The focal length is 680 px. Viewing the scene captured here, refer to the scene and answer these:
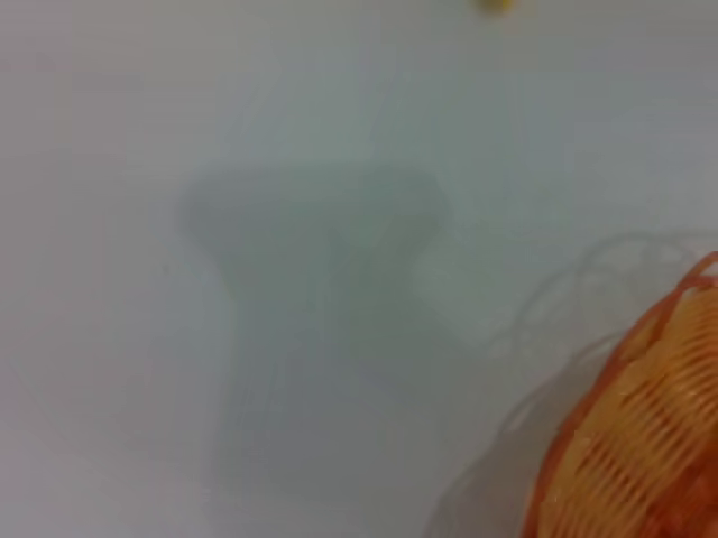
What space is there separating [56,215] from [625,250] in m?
0.249

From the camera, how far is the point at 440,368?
0.275 m

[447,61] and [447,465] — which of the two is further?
[447,61]

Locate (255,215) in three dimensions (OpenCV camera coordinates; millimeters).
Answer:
(-43, -25, 305)

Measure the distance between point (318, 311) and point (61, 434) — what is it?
0.114m

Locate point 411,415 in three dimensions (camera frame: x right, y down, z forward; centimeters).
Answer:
(2.3, 5.7, 26.9)

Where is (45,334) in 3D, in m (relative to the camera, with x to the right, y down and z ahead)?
(-0.129, 0.027, 0.292)

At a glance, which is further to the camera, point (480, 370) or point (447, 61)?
point (447, 61)

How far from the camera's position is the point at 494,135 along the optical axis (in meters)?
0.311

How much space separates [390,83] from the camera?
32.5 centimetres

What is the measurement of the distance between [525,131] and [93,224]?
199 mm

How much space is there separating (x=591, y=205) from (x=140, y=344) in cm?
20.0

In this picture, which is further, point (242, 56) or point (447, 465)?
point (242, 56)

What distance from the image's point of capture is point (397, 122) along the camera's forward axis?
1.040ft

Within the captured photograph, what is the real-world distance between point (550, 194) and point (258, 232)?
0.129m

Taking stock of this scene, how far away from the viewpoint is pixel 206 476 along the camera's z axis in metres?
0.266

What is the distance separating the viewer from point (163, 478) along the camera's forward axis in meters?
0.267

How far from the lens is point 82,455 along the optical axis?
27.3cm

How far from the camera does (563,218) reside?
29.4 cm

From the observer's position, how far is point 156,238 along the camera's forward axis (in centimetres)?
30.5
